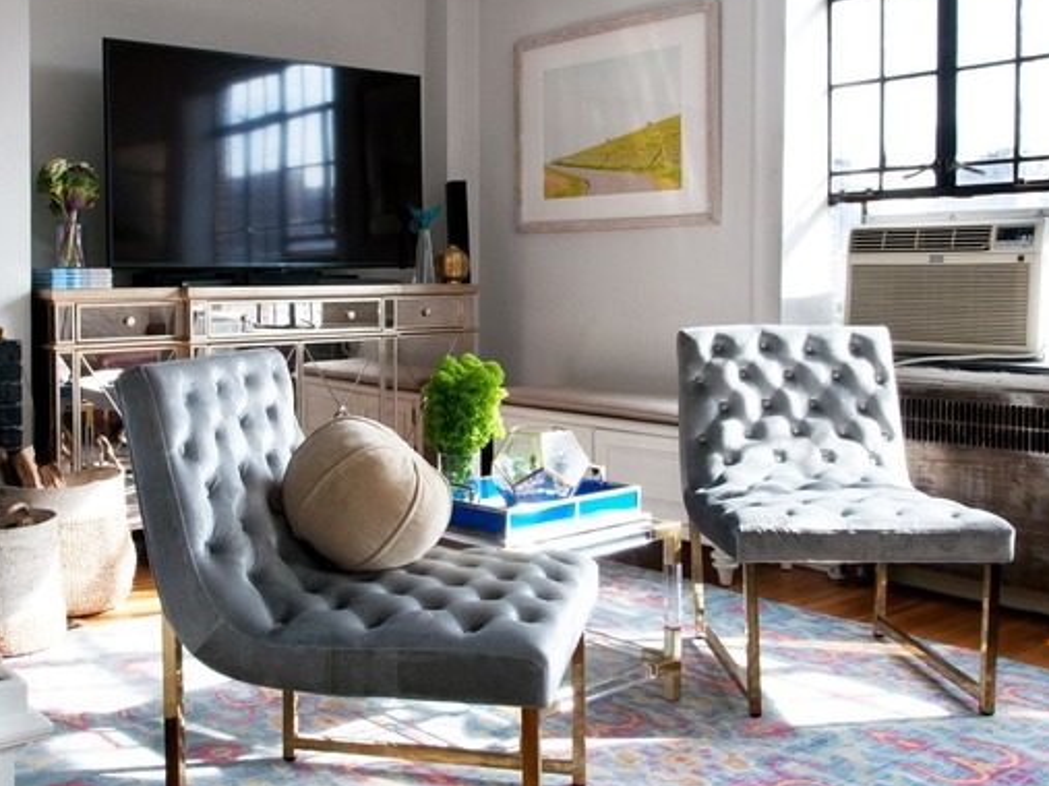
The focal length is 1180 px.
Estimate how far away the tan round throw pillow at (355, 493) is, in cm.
204.3
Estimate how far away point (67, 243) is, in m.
3.80
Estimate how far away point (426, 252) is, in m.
4.71
